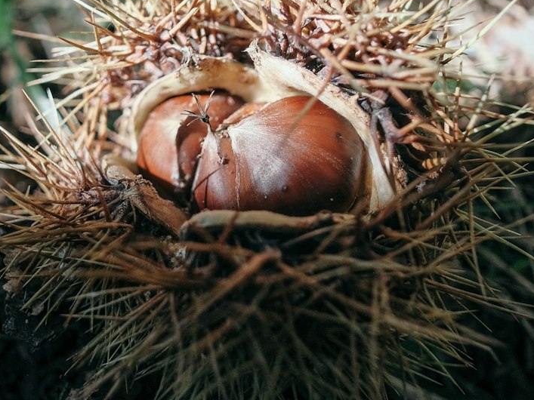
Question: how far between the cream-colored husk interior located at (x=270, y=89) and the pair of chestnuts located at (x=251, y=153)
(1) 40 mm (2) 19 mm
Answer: 2

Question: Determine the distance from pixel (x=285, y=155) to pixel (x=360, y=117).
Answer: 13 mm

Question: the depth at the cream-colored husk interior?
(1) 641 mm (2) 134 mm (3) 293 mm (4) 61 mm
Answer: 2

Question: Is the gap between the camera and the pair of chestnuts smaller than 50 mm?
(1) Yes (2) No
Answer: 2

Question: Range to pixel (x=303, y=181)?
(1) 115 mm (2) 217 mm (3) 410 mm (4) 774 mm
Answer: 1

